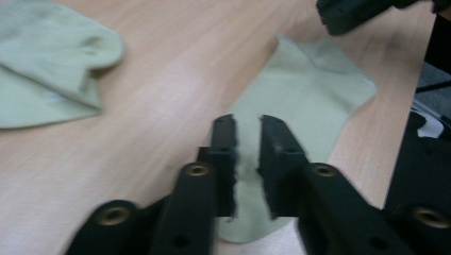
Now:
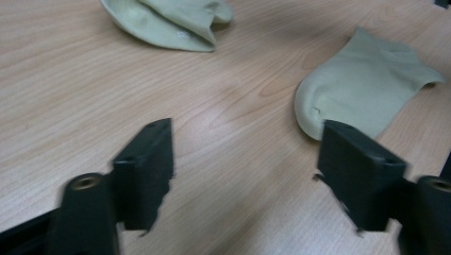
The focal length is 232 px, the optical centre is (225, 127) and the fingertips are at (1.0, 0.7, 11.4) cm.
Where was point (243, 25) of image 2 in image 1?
[142, 55]
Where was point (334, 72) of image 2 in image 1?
[257, 105]
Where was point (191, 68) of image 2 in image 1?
[70, 151]
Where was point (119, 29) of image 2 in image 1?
out of view
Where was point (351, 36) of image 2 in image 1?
[275, 46]
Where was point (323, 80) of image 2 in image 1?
[245, 118]
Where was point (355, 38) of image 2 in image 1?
[279, 50]
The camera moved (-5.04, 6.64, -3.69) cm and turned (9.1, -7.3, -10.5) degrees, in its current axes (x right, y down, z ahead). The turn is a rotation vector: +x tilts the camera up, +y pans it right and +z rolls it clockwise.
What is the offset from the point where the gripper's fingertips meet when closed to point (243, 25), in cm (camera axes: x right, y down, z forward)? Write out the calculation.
Same point in image 1: (142, 55)
Lens distortion: small
Corrected for the turn = (142, 55) rotated by (-9.1, 7.3, 10.5) degrees = (187, 85)
Disparity in y = 85 - 25 = 60 px
Pixels from centre = 85 - 127 = -42 px
Depth = (focal length * move down - pixels from centre * move ahead) / disparity = (232 * 6.64 - (-42) * (-3.69)) / 60 = (1540.48 - 154.98) / 60 = 1385.5 / 60 = 23.1 cm
Right of the camera = (x - centre x) * depth / focal length = (243 - 225) * 23.1 / 232 = 1.8 cm
Down from the camera = (y - centre y) * depth / focal length = (25 - 127) * 23.1 / 232 = -10.2 cm
Offset = (right, down, depth) - fingertips = (1.8, -10.2, 23.1) - (1.0, 0.7, 11.4) = (0.8, -10.9, 11.7) cm
Would closing now pinch that exact spot? no
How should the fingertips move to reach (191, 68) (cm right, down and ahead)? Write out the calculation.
Same point in image 1: (70, 151)
Lens distortion: small
Corrected for the turn = (70, 151) rotated by (-9.1, 7.3, 10.5) degrees = (102, 161)
Disparity in y = 161 - 68 = 93 px
Pixels from centre = 161 - 127 = 34 px
Depth = (focal length * move down - pixels from centre * move ahead) / disparity = (232 * 6.64 - 34 * (-3.69)) / 93 = (1540.48 - (-125.46)) / 93 = 1665.94 / 93 = 17.9 cm
Right of the camera = (x - centre x) * depth / focal length = (191 - 225) * 17.9 / 232 = -2.6 cm
Down from the camera = (y - centre y) * depth / focal length = (68 - 127) * 17.9 / 232 = -4.6 cm
Offset = (right, down, depth) - fingertips = (-2.6, -4.6, 17.9) - (1.0, 0.7, 11.4) = (-3.6, -5.3, 6.5) cm
Would closing now pinch that exact spot? no
